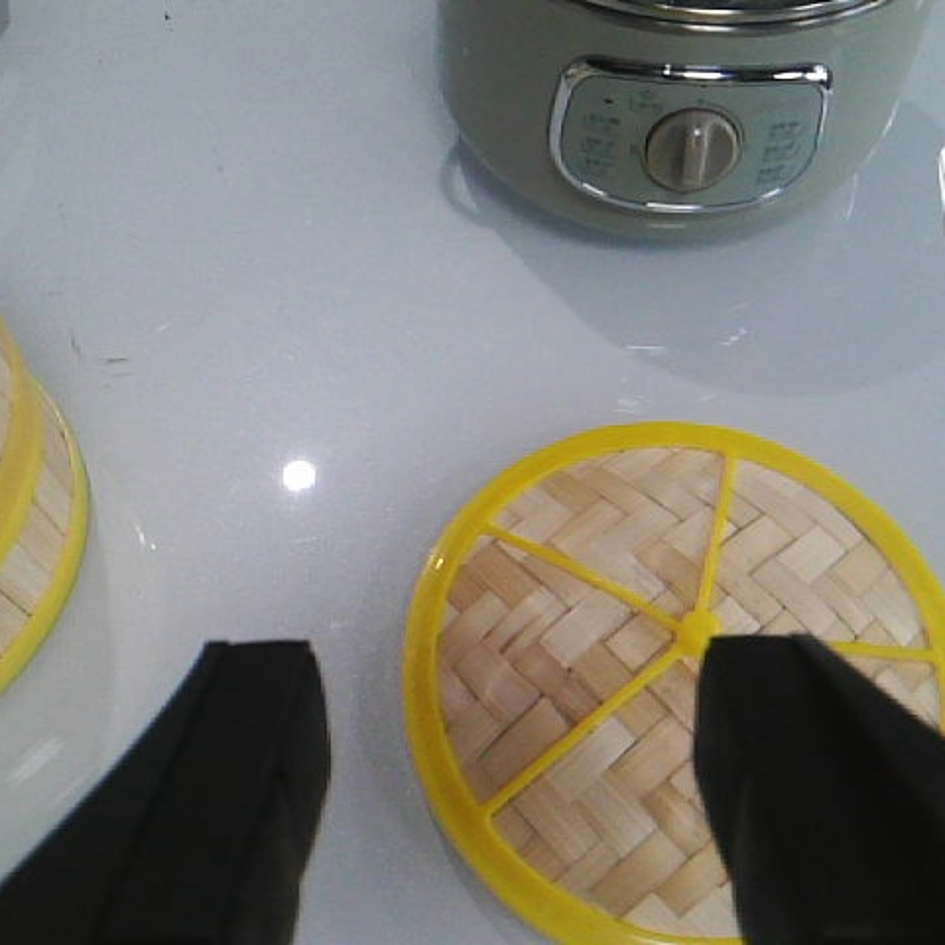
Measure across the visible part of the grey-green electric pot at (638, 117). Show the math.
True size ≈ 21.1 cm
Edges: (455, 118), (890, 118)
Size in pixels = 890 − 455 = 435 px
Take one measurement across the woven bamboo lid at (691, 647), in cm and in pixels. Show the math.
True size ≈ 22.1 cm
Edges: (454, 840), (869, 503)
Size in pixels = √((869 − 454)² + (840 − 503)²) = 535 px
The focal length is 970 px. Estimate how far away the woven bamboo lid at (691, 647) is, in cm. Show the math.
Depth = focal length × true size / size in pixels = 970 × 22.1 / 535 = 40.1 cm
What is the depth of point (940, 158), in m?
0.554
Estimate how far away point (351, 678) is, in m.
0.397
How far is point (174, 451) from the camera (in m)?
0.451
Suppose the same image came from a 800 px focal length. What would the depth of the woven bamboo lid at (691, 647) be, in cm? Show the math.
Depth = focal length × true size / size in pixels = 800 × 22.1 / 535 = 33.0 cm
